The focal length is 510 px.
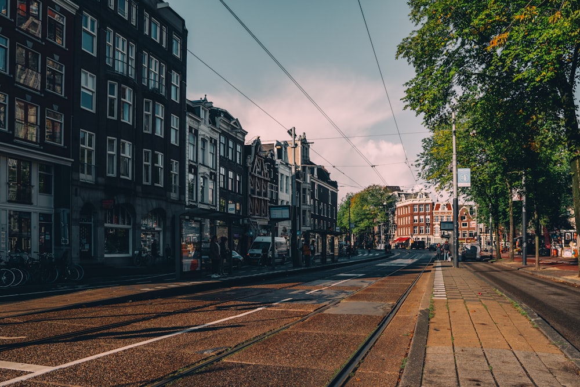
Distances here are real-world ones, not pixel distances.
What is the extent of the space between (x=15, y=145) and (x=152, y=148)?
11.0m

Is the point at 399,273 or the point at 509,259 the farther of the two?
the point at 509,259

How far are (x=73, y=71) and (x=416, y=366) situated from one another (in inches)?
1074

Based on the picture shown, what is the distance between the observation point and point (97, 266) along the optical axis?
27.3 meters

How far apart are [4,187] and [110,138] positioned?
26.2 feet

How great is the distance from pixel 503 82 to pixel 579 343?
17.5 m

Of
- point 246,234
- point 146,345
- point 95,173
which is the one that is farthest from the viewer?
point 246,234

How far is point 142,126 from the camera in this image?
33312 mm

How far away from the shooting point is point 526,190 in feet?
116

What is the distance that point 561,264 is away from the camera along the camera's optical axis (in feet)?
123

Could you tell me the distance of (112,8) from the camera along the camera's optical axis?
3092cm

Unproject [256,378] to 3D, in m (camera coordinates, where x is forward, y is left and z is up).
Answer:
(5.56, 0.37, -2.03)

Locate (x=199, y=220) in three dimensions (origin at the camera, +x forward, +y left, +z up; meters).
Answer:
(23.73, 4.23, -1.28)

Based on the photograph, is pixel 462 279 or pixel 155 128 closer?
pixel 462 279

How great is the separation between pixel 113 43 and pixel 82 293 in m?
20.6

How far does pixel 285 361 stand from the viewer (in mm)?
6414

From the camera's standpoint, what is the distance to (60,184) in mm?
26625

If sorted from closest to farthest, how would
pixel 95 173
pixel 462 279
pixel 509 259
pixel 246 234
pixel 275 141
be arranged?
pixel 462 279 < pixel 95 173 < pixel 509 259 < pixel 246 234 < pixel 275 141

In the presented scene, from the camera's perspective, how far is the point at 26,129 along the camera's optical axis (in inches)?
973

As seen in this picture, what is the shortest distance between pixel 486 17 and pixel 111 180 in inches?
854

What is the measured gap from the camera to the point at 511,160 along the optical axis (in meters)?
33.2

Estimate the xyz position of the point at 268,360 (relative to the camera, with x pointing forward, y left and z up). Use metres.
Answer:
(6.50, 0.28, -2.14)

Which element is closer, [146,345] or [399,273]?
[146,345]
